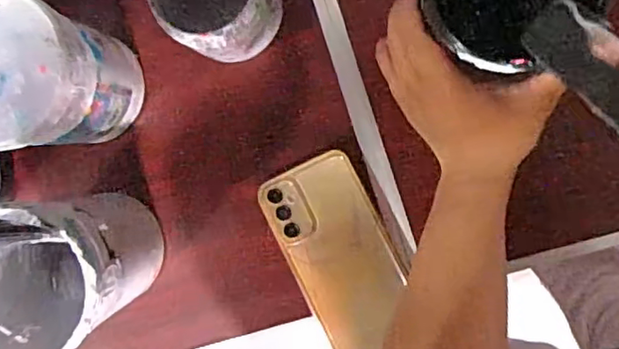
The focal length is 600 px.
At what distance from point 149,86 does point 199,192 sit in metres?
0.097

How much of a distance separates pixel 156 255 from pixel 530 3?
31.4 cm

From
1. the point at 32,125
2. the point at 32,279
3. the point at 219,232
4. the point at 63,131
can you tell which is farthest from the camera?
the point at 219,232

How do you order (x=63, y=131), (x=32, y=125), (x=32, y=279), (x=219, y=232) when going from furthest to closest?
(x=219, y=232)
(x=32, y=279)
(x=63, y=131)
(x=32, y=125)

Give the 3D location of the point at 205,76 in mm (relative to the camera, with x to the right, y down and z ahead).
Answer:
(-86, -81, 483)

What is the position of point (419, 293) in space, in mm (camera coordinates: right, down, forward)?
(61, 67, 353)

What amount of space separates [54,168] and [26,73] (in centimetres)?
22.2

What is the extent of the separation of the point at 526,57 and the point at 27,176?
40.7 centimetres

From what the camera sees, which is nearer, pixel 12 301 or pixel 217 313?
pixel 12 301

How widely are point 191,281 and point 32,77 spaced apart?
21.9cm

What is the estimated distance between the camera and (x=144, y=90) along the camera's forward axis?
0.480 m

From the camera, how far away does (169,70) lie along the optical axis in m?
0.484

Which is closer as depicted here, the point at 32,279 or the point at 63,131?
the point at 63,131

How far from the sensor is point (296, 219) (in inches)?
18.39

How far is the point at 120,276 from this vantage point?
39.4 centimetres

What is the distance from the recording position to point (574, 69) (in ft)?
1.026

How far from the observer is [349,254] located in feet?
1.531

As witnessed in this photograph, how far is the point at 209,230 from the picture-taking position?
488 mm

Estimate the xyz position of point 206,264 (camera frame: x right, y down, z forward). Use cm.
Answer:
(-8.5, 7.2, 48.9)

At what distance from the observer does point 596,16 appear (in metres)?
0.312

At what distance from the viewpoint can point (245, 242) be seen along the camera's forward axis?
491 mm

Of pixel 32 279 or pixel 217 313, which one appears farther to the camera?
pixel 217 313

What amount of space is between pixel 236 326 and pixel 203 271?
0.052 meters
